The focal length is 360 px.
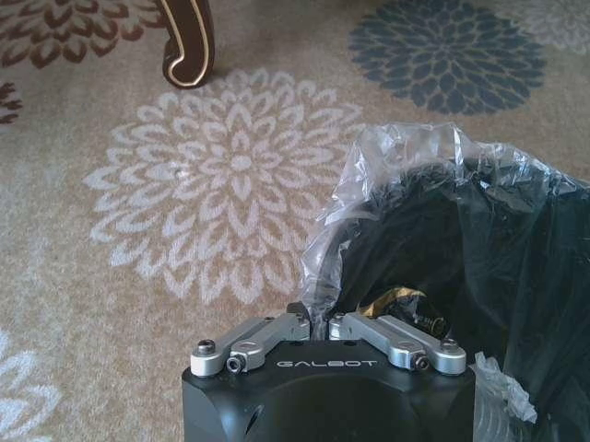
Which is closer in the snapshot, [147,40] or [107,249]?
[107,249]

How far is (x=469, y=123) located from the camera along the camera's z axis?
59.8cm

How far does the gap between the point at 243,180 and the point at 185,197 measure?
0.087m

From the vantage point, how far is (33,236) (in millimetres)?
484

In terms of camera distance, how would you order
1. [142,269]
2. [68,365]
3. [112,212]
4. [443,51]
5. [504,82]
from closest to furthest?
[68,365], [142,269], [112,212], [504,82], [443,51]

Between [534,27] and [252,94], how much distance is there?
60.4cm

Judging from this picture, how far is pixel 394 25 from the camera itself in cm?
74.1

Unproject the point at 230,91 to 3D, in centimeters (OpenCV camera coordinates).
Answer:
(-11.4, -23.5, 63.4)

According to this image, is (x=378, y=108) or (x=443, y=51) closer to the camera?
(x=378, y=108)

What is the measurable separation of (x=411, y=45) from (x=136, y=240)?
617mm

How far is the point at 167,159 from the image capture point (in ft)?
1.818

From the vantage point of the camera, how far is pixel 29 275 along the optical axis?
0.454 m

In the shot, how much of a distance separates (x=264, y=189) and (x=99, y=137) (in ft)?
0.940

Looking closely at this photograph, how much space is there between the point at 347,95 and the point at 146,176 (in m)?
0.359

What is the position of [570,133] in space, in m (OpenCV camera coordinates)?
(0.448, -0.152, 0.589)

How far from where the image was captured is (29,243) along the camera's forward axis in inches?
18.82

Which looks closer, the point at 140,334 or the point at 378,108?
the point at 140,334

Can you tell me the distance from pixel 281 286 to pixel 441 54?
555 millimetres

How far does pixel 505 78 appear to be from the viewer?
0.657 metres

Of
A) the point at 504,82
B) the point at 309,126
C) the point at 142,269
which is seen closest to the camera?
the point at 142,269

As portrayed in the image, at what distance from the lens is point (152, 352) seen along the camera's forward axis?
409 millimetres

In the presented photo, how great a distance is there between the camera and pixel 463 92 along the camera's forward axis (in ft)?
2.093

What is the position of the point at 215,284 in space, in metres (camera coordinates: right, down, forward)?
(-0.101, 0.072, 0.452)
